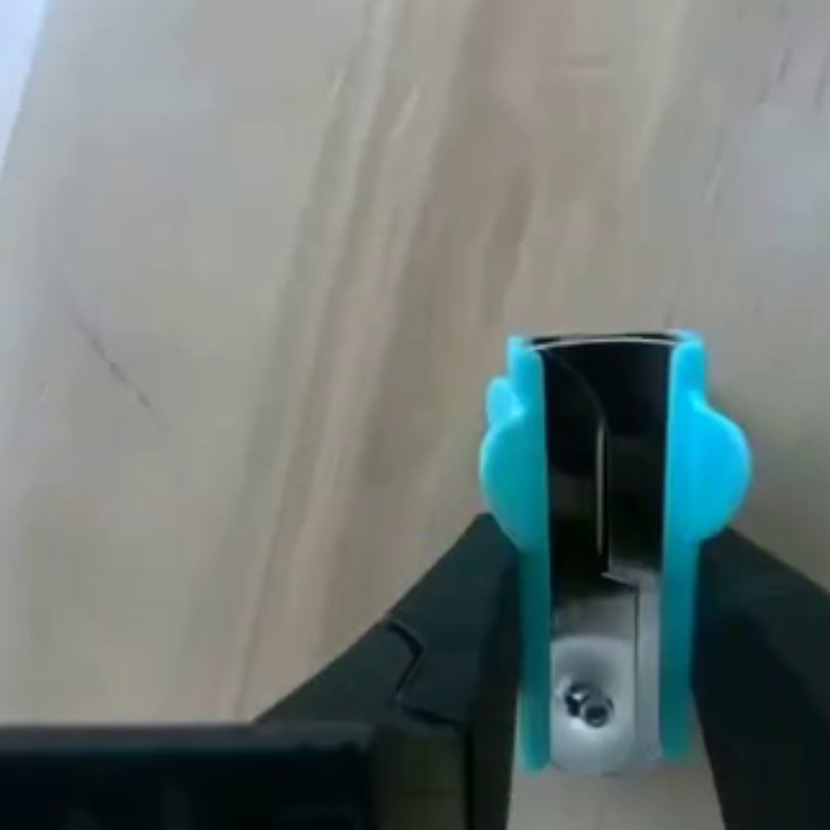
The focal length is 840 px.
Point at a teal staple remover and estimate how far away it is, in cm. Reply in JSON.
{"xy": [612, 458], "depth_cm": 9.3}
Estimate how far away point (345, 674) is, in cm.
6.6
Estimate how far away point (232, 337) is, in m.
0.116
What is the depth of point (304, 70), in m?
0.116
